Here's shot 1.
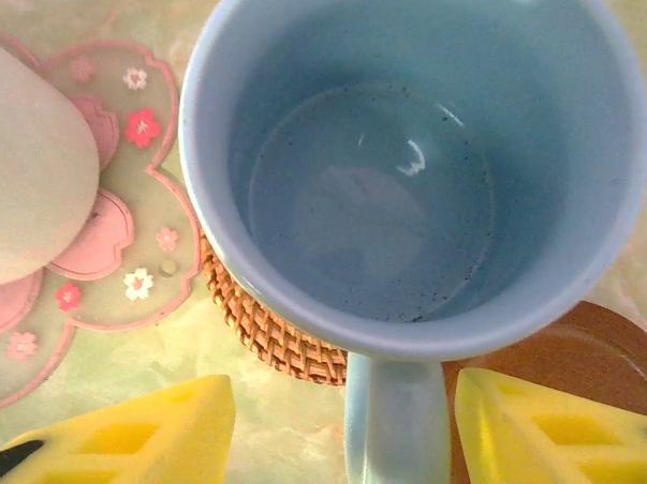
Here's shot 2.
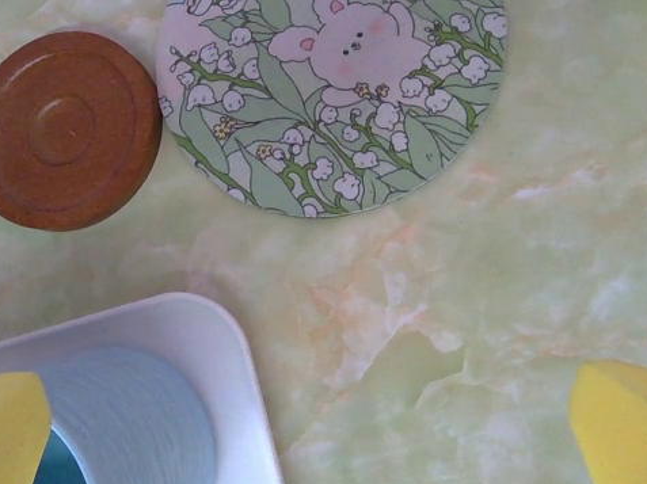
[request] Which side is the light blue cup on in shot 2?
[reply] Left.
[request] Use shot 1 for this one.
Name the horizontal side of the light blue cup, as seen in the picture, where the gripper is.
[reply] Left.
